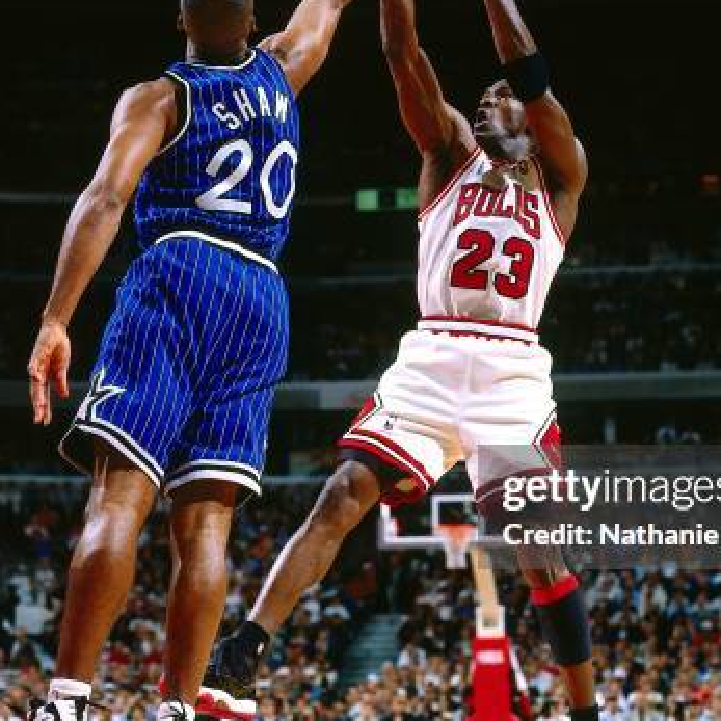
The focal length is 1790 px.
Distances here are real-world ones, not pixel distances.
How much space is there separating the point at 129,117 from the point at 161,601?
2237 centimetres

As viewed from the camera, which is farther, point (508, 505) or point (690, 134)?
point (690, 134)

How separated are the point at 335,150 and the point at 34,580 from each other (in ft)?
35.9

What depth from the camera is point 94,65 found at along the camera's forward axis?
116 ft

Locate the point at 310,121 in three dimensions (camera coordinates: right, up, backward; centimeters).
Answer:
(-100, 479, -3576)

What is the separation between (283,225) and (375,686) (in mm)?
17200

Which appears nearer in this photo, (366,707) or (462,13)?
(366,707)

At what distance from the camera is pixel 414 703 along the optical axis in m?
22.1

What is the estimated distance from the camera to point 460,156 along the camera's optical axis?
7742 mm

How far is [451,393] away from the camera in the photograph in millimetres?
7396

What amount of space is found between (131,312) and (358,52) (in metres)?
29.6

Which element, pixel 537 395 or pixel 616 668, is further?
pixel 616 668

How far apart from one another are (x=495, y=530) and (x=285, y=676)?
15991mm

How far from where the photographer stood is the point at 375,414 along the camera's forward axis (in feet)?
24.3

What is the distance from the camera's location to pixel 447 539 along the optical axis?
18.9 meters

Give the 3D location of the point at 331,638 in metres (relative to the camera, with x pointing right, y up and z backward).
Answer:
(-0.42, -4.00, -25.87)

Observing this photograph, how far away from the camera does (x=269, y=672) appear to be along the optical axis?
24.1m

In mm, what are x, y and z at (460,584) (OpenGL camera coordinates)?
(1485, -3338, -26778)

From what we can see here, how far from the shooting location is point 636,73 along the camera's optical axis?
35.2 m

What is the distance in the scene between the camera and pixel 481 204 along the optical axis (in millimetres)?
7558

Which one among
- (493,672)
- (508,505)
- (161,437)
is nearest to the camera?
(161,437)

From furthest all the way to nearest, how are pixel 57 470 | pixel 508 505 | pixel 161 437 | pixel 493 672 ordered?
pixel 57 470 → pixel 493 672 → pixel 508 505 → pixel 161 437

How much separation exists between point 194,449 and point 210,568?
1.22ft
